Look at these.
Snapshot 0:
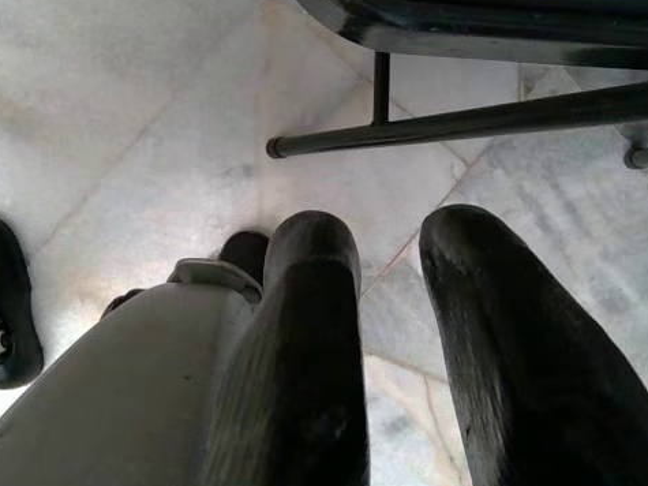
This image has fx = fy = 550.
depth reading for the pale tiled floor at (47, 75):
60 centimetres.
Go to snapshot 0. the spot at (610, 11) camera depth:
22 centimetres.
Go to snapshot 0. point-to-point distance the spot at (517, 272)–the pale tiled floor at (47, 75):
65 centimetres.
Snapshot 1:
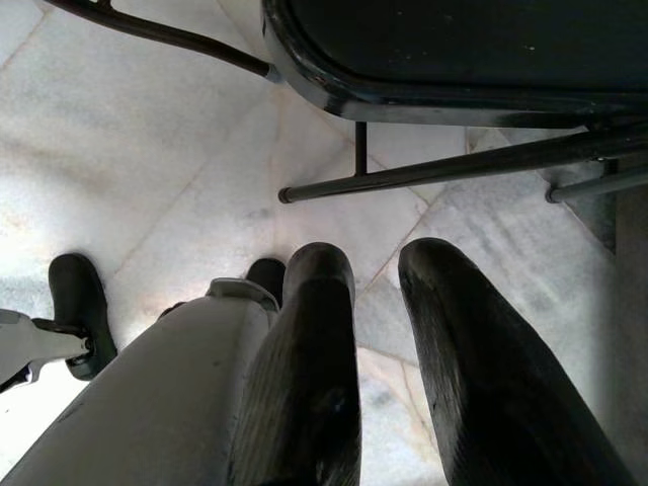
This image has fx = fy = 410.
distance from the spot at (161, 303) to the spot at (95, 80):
35 centimetres.
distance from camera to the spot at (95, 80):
60 centimetres.
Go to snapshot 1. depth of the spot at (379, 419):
65 centimetres.
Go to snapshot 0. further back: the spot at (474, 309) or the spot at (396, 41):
The spot at (396, 41).
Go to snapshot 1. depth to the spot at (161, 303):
62 centimetres.
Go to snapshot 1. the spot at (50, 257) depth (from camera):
62 centimetres.
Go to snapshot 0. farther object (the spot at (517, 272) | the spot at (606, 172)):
The spot at (606, 172).
